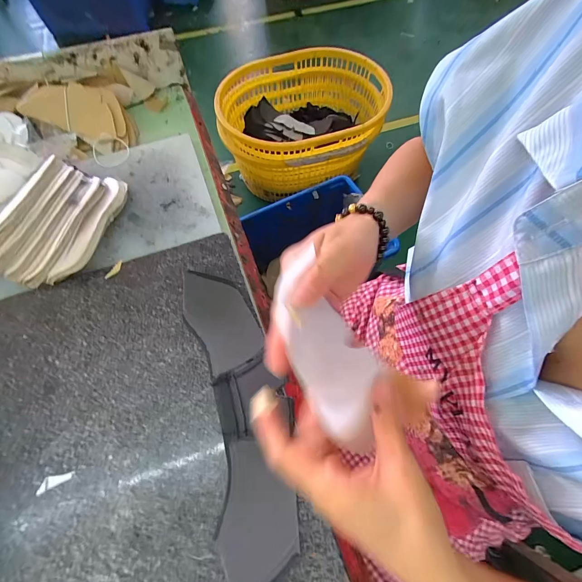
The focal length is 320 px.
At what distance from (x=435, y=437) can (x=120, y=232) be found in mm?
464

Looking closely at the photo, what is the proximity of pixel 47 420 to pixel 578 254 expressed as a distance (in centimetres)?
46.6

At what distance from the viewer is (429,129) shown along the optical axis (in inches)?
10.47

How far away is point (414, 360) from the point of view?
32.5 centimetres

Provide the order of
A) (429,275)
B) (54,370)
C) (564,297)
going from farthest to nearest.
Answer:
(54,370) → (429,275) → (564,297)

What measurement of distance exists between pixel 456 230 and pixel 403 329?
4.87 inches

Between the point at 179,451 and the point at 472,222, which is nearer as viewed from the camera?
the point at 472,222

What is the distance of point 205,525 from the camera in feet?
0.974

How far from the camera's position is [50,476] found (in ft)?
1.027

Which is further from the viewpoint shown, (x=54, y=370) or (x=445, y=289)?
(x=54, y=370)

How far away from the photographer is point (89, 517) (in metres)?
0.301

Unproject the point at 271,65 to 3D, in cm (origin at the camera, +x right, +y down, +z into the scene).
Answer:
(-7.3, -86.0, 121.0)

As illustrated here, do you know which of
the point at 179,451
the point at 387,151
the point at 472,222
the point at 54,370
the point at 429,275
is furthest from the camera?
the point at 387,151

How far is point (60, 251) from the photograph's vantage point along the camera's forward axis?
0.380 m

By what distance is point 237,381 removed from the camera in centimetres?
34.1

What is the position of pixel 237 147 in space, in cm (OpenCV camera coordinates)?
(-18.3, -49.1, 108.2)

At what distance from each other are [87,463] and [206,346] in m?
0.159

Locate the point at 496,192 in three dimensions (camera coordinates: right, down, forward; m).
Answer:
(0.142, -0.068, 0.220)

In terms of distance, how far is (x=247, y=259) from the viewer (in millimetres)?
457

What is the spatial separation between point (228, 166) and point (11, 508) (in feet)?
4.563

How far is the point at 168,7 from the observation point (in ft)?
6.712

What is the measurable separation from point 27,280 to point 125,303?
0.401ft

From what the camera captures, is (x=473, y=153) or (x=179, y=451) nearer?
(x=473, y=153)
